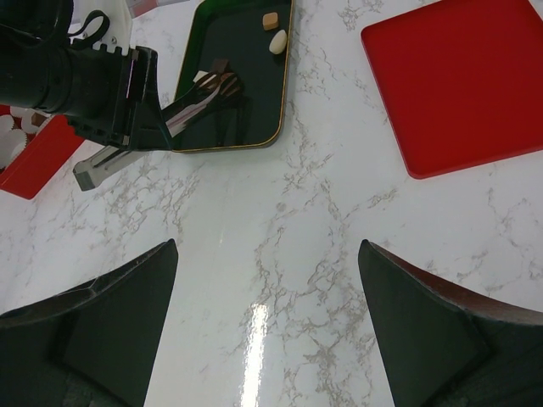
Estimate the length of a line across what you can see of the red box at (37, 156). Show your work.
Real size ~ 6.1 cm
Edges: (27, 147), (55, 173)
Apparent size = sqrt((55 - 27)**2 + (173 - 147)**2) = 38 px
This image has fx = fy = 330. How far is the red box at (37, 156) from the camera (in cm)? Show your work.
Depth = focal length * real size / apparent size = 330 * 6.1 / 38 = 53.0 cm
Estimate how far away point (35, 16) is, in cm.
22.3
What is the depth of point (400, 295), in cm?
10.4
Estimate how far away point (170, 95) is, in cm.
56.0
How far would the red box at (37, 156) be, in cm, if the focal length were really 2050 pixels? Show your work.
Depth = focal length * real size / apparent size = 2050 * 6.1 / 38 = 329.1 cm
